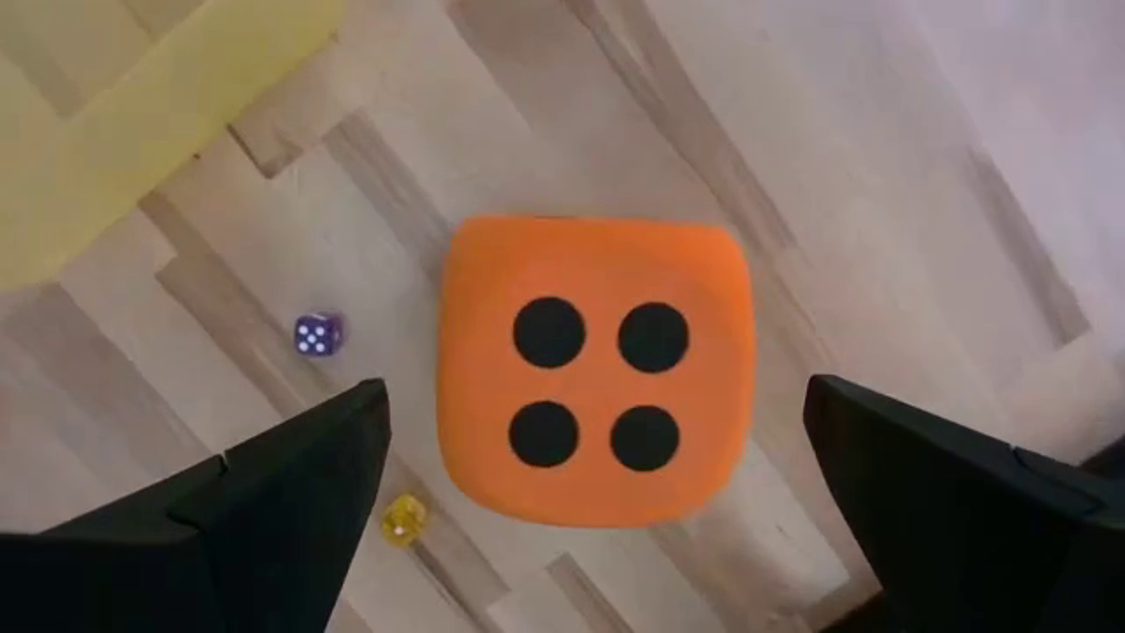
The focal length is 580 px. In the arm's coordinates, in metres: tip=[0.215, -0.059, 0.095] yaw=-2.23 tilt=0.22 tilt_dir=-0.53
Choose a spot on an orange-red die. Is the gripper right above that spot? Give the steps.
Orange-red die: at (591, 371)
Where the gripper would land: (602, 375)
Gap right in the picture ~ -0.003 m
Gap up in the picture ~ 0.000 m
Picture right, in the arm's axes = (cos(yaw), sin(yaw)) = (cos(-2.23), sin(-2.23)) = (-0.612, -0.790)
Picture up, in the arm's axes = (-sin(yaw), cos(yaw)) = (0.790, -0.612)
Move = gap right * picture right + gap up * picture up = -0.003 * (-0.612, -0.790) + 0.000 * (0.790, -0.612) = (0.002, 0.002) m
Target = tip + move = (0.215, -0.059) + (0.002, 0.002) = (0.217, -0.057) m
Length of the move = sqrt(0.002**2 + 0.002**2) = 0.003 m
Lined up (within 0.02 m)? 0.003 < 0.02, so yes
